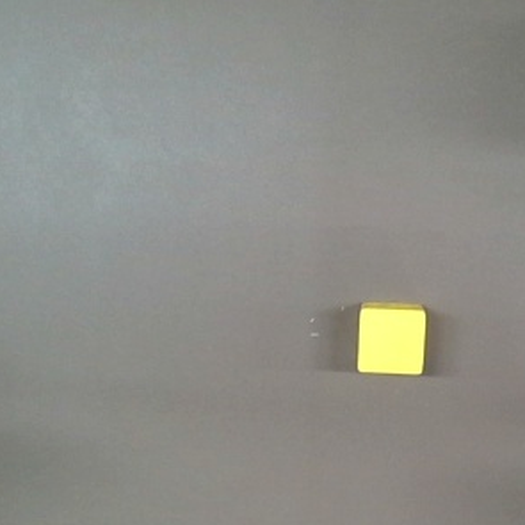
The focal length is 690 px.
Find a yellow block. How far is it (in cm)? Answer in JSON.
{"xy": [392, 328], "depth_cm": 51.9}
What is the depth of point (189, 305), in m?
0.572
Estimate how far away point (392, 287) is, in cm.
56.5
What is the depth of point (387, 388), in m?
0.580
